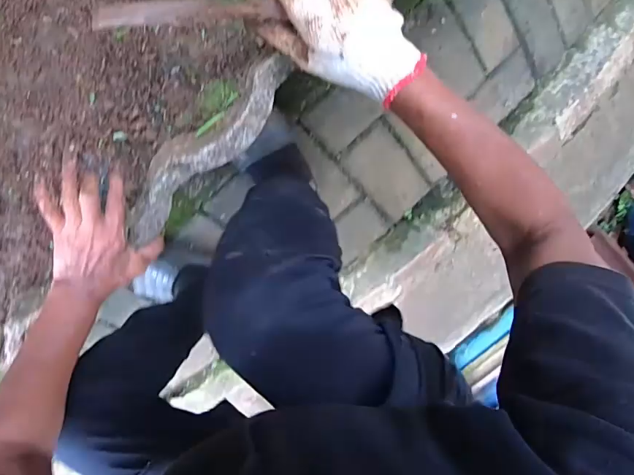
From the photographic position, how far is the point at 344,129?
0.726 metres

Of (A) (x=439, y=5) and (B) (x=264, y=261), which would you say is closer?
(B) (x=264, y=261)

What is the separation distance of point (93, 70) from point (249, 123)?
0.578ft

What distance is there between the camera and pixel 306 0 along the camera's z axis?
330 millimetres

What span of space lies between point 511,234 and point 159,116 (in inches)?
14.73

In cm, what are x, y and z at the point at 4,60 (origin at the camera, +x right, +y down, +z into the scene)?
(-31.0, -18.2, 34.8)

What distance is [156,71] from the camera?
1.399ft

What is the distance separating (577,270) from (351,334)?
0.170 meters

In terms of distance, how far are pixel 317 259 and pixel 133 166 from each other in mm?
263

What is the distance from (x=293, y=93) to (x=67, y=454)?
0.577m

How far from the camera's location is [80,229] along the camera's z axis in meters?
0.406

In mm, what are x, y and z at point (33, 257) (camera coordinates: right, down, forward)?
(-368, 32, 504)

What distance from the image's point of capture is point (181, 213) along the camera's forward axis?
735 millimetres

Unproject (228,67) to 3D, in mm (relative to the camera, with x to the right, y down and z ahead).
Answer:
(-89, -180, 444)

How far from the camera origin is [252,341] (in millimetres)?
304

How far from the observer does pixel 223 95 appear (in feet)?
1.498

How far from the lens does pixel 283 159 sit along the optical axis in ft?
2.220

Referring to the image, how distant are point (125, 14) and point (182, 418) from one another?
1.517 feet

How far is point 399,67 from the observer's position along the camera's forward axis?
1.255 feet
